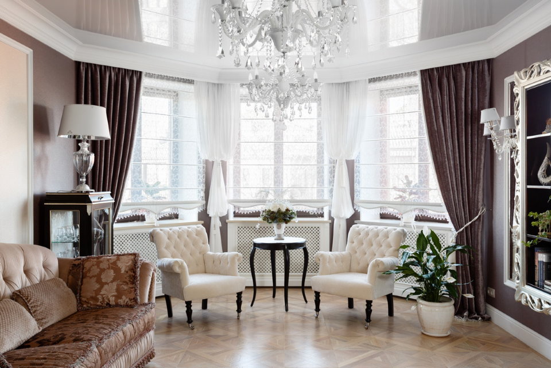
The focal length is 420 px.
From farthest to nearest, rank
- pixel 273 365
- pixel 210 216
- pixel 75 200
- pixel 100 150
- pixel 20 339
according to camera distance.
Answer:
pixel 210 216 > pixel 100 150 > pixel 75 200 > pixel 273 365 > pixel 20 339

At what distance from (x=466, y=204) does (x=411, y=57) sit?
1716mm

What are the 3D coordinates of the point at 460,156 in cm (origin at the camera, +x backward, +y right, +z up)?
(-438, 193, 28)

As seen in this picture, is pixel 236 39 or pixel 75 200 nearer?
pixel 236 39

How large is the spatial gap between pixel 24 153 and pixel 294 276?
11.0 feet

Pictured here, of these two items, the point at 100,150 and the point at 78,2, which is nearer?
the point at 78,2

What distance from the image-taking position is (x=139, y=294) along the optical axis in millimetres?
3154

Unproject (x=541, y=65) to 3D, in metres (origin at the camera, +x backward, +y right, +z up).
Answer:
(-3.15, 1.99, 0.88)

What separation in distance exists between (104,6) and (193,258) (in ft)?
8.33

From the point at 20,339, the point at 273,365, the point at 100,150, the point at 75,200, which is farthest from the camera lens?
the point at 100,150

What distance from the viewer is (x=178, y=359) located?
10.6ft

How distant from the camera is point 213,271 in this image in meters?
4.41

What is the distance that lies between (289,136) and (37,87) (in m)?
2.93

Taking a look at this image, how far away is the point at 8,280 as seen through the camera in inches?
106

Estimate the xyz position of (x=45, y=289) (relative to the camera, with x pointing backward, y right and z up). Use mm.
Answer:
(-2783, -1528, -698)

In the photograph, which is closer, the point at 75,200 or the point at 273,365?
the point at 273,365

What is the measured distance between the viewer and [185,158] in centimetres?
526

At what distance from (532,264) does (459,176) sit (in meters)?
1.24

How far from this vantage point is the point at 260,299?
4.92m

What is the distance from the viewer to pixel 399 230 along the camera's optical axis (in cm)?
429

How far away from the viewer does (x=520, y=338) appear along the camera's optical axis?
365 cm

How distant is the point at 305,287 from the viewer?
5.42 metres

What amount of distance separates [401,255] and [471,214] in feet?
3.46
